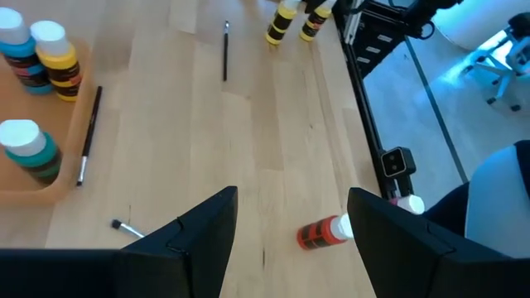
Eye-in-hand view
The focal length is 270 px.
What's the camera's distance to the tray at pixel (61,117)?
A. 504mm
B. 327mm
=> B.
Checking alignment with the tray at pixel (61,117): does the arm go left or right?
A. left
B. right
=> A.
